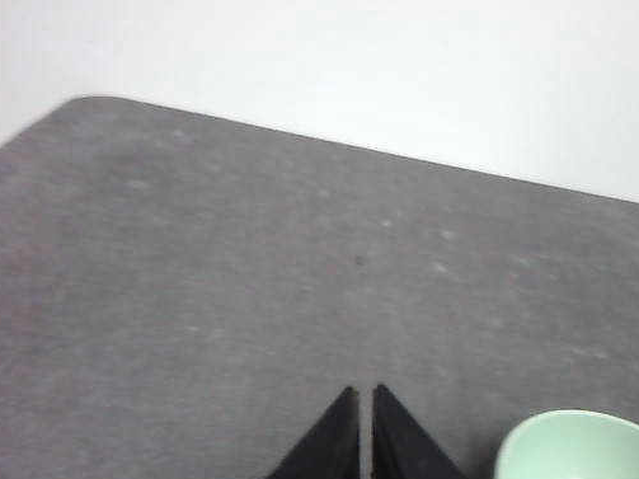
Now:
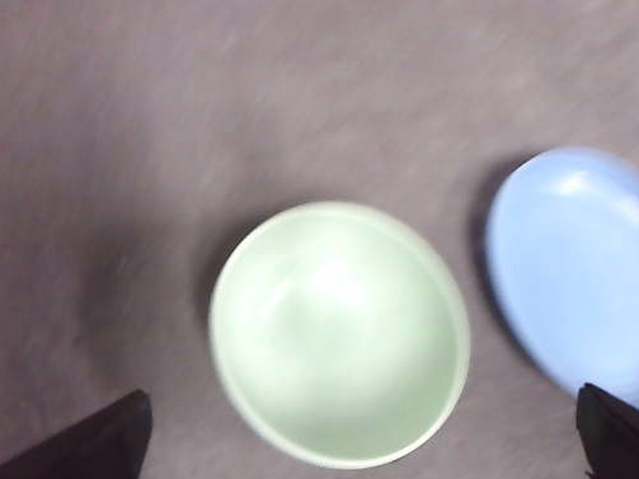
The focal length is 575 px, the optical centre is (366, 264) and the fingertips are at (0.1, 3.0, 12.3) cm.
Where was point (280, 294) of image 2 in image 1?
out of view
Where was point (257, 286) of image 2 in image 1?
[537, 476]
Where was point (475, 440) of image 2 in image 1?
out of view
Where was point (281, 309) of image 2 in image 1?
out of view
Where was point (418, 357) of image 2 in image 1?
out of view
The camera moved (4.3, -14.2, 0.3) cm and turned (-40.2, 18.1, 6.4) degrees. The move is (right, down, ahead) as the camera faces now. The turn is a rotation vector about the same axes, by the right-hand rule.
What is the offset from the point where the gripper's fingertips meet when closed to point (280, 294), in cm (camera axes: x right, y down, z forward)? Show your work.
Same point in image 1: out of view, so can't triangulate
Depth ≈ 33.0 cm
Right of the camera = (x − centre x) × depth ÷ focal length = (280 − 366) × 33.0 ÷ 575 = -4.9 cm
Down from the camera = (y − centre y) × depth ÷ focal length = (294 − 264) × 33.0 ÷ 575 = 1.7 cm
From the fingertips = (right, down, depth) − fingertips = (-4.9, 1.7, 33.0) − (0.1, 3.0, 12.3) = (-5.0, -1.3, 20.7) cm
If I closed now, would that point be between the fingertips? no
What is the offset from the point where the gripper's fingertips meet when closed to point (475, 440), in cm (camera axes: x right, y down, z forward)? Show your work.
Same point in image 1: out of view, so can't triangulate
Depth ≈ 35.9 cm
Right of the camera = (x − centre x) × depth ÷ focal length = (475 − 366) × 35.9 ÷ 575 = 6.8 cm
Down from the camera = (y − centre y) × depth ÷ focal length = (440 − 264) × 35.9 ÷ 575 = 11.0 cm
From the fingertips = (right, down, depth) − fingertips = (6.8, 11.0, 35.9) − (0.1, 3.0, 12.3) = (6.7, 8.0, 23.6) cm
If I closed now, would that point be between the fingertips? no
